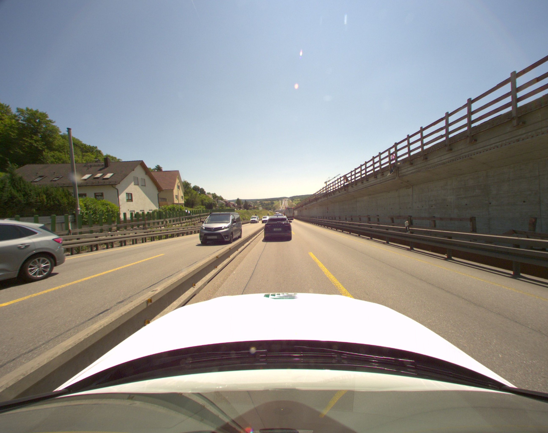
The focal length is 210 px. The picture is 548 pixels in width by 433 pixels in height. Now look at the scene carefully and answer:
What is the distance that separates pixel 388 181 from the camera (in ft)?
50.1

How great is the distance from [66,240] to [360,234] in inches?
659

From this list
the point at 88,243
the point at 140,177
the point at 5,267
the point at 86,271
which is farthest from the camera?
the point at 140,177

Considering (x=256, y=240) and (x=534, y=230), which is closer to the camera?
(x=534, y=230)

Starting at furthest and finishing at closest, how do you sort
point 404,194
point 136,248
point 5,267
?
point 404,194 > point 136,248 > point 5,267

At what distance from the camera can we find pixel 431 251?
825 cm

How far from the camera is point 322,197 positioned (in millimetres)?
36922

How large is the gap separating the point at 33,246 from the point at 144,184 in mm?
36178

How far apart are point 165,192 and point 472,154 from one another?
55.6 meters

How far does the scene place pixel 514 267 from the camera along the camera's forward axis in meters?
5.84

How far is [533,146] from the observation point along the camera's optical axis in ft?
22.6

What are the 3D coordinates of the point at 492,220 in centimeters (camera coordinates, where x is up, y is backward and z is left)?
(-24, -895, -936)

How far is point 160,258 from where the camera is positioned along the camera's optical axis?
8.23m

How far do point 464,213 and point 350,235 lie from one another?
6628 mm

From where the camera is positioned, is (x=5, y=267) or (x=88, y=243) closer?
(x=5, y=267)

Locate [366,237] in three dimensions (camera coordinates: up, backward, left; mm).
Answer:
(-1455, -13313, -5733)

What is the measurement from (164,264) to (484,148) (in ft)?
42.3

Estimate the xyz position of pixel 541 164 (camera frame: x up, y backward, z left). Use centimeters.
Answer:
(177, -717, -923)

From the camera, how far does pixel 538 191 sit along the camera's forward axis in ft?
24.0

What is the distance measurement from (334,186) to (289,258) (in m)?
23.1

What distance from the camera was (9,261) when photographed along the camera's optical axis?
4.82 m

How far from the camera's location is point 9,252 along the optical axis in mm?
4794

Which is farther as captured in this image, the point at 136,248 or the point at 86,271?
the point at 136,248
